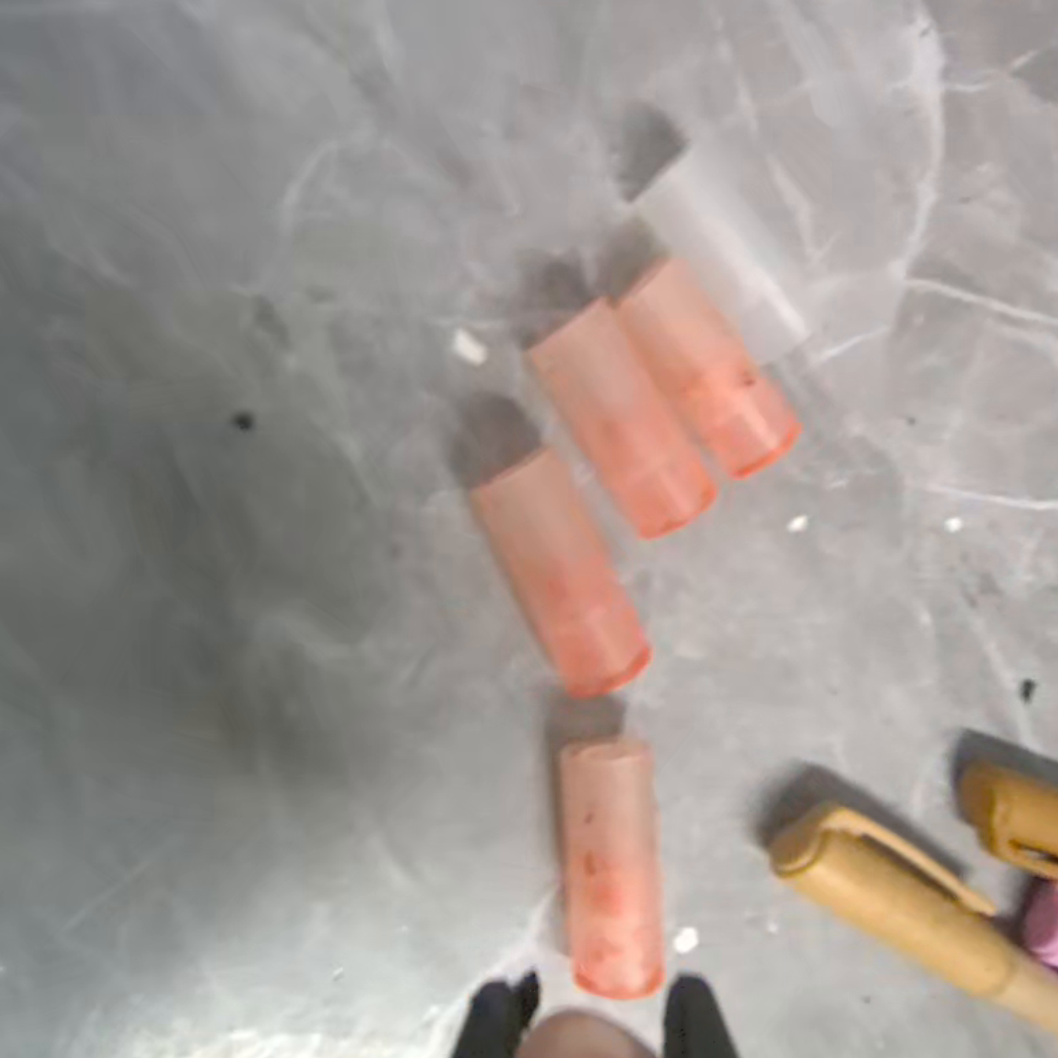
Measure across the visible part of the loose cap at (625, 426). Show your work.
True size ≈ 3.6 cm
Opposite edges: (560, 327), (690, 523)
Apparent size = √((690 - 560)² + (523 - 327)²) = 235 px
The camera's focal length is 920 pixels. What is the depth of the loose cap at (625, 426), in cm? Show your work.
Distance = focal length · true size / apparent size = 920 · 3.6 / 235 = 14.1 cm
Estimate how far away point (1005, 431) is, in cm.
19.7
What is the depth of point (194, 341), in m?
0.131
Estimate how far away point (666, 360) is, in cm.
15.1
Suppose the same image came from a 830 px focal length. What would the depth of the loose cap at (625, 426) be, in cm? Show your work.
Distance = focal length · true size / apparent size = 830 · 3.6 / 235 = 12.7 cm
